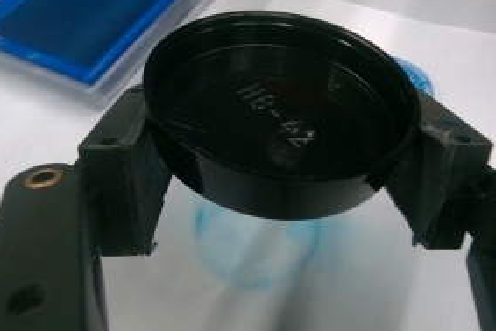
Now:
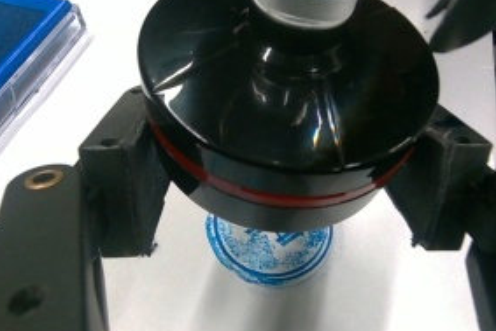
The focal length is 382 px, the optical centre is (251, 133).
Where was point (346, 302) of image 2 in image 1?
hidden
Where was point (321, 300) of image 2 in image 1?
hidden
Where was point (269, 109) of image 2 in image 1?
moved
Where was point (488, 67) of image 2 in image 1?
out of view
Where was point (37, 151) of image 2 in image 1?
hidden
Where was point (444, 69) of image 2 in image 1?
out of view
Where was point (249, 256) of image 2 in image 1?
hidden
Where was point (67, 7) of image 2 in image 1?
out of view
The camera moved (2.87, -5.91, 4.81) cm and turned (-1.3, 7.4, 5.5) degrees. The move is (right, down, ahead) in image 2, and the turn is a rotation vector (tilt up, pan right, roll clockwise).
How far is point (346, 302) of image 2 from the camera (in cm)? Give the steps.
Same point in image 1: hidden, so can't triangulate
Depth by eye ≈ 11.8 cm
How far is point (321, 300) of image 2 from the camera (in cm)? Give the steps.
Same point in image 1: hidden, so can't triangulate
Depth by eye ≈ 11.8 cm
